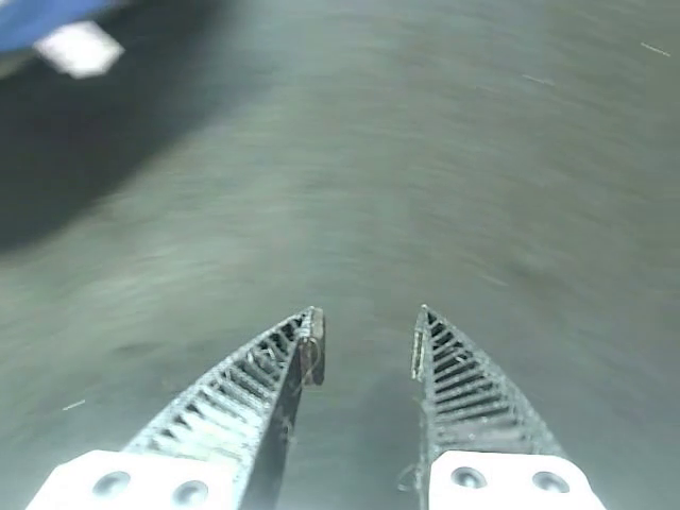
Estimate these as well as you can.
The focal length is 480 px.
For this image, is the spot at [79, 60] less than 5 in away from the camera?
no
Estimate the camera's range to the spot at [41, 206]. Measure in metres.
0.172 m
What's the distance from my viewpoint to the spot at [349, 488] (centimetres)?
14.6 cm
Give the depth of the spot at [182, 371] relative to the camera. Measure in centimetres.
15.5 cm
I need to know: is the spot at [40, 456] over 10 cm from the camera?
yes
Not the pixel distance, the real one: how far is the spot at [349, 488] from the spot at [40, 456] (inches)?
3.7 in
